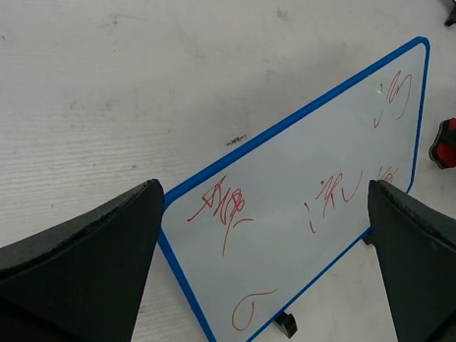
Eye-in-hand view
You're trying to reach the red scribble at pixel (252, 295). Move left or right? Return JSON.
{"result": "left"}
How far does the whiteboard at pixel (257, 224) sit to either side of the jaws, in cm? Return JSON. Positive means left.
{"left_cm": 1.2}
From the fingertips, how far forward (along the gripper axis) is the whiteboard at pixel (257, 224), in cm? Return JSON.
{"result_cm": 5.9}
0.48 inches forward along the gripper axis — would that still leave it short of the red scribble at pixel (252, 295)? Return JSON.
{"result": true}
